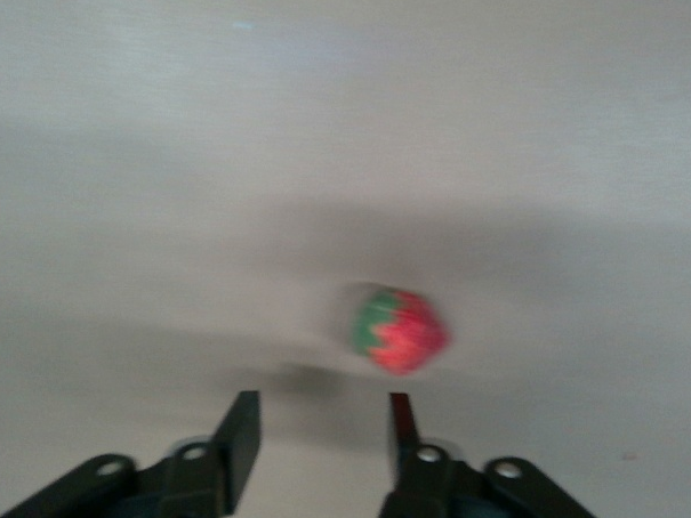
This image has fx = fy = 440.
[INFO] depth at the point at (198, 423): 202 millimeters
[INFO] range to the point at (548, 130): 169 millimeters
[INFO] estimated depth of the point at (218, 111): 171 millimeters
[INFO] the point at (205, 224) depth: 181 millimeters
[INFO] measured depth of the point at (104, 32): 165 millimeters
